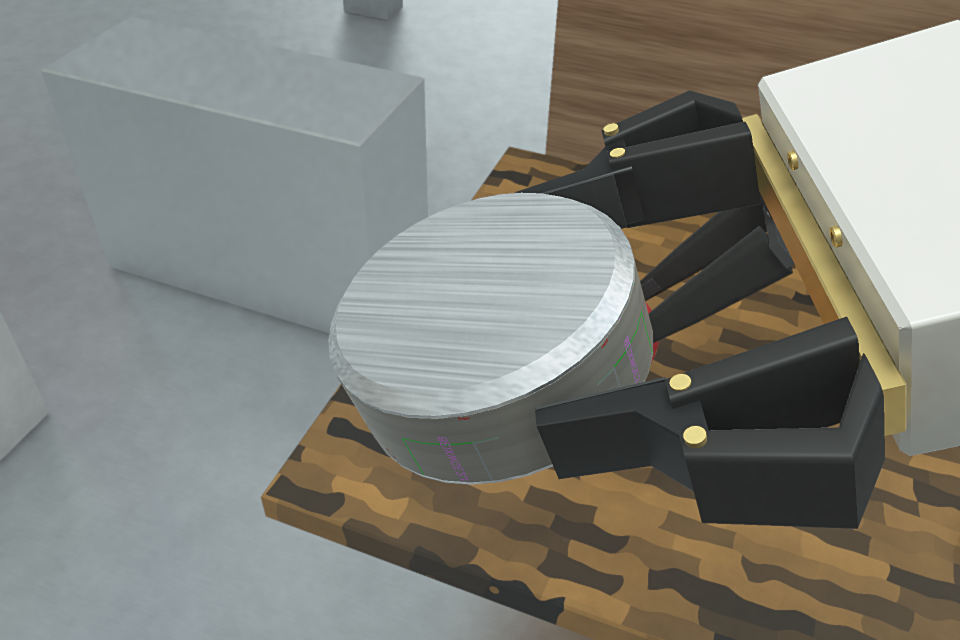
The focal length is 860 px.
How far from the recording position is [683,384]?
18.4 centimetres

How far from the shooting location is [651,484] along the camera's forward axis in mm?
656

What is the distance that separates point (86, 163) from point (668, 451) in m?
1.73

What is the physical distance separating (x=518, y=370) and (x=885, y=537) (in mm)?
535

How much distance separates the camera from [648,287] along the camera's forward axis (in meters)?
0.58

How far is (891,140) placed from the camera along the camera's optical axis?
209mm

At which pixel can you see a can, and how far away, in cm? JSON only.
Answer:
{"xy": [489, 332], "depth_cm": 21.0}

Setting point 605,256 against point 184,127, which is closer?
point 605,256

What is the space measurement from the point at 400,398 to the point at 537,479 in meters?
0.47

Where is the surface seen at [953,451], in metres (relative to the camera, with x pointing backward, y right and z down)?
(-0.685, 0.377, 0.105)

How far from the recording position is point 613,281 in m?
0.21

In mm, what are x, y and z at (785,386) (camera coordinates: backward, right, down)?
(-185, 66, 14)

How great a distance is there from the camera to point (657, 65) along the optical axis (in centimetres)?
108.2

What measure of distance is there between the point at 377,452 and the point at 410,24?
2391 mm

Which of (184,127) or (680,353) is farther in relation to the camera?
(184,127)

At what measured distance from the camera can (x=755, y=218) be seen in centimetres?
54.2

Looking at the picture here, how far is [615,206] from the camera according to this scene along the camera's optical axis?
10.36 inches

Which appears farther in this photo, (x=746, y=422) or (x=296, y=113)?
(x=296, y=113)
